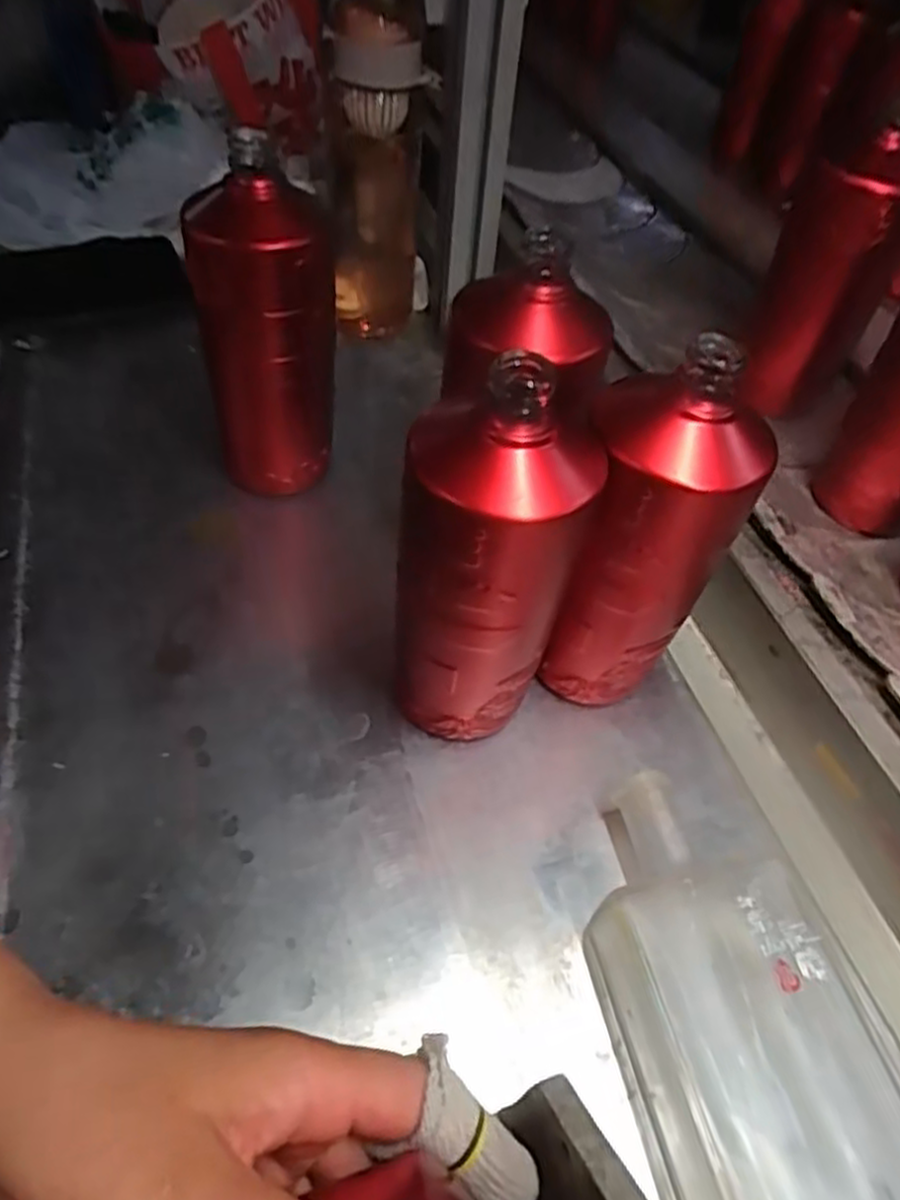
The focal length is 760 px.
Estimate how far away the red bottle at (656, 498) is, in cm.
37.7
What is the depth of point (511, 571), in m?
0.33
